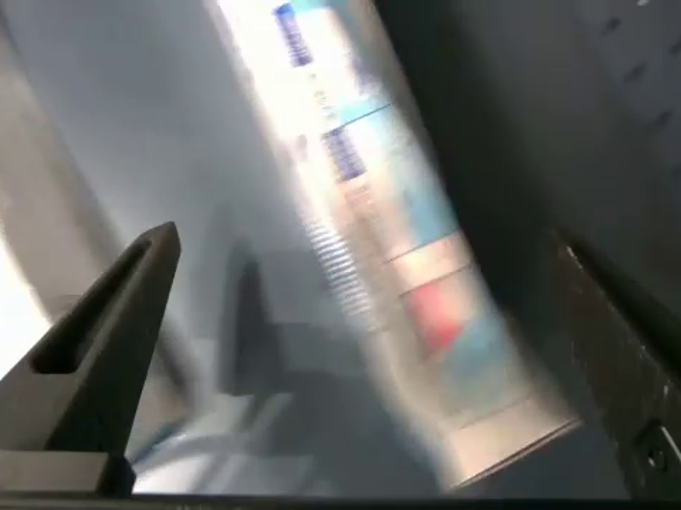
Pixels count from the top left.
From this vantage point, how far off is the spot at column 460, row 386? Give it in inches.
Roughly 5.4 in.

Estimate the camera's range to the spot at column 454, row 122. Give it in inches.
Roughly 8.5 in.

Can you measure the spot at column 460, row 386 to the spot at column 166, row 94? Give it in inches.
Roughly 6.1 in.

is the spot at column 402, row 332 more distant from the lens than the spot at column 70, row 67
Nope.

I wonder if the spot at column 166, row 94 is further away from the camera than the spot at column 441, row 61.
Nope.

